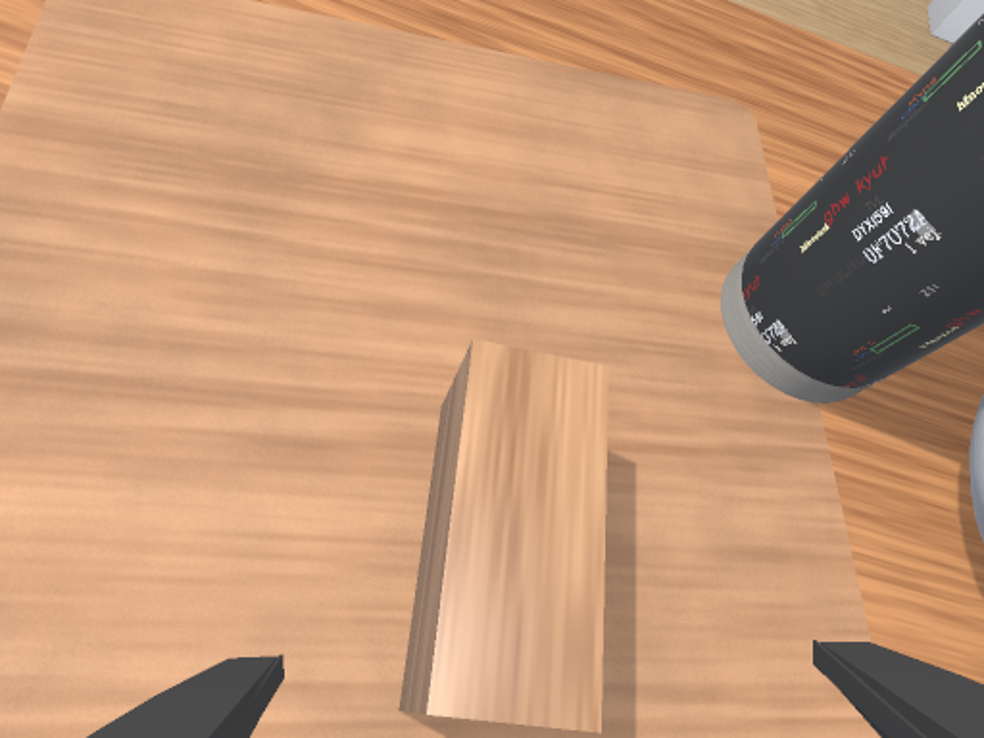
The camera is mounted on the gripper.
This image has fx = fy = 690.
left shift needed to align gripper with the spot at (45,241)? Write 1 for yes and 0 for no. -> 1
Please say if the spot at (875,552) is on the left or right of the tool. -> right
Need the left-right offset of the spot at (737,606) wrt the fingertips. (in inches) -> right by 3
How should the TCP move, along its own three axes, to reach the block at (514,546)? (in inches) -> left by 0 / up by 0 / forward by 2
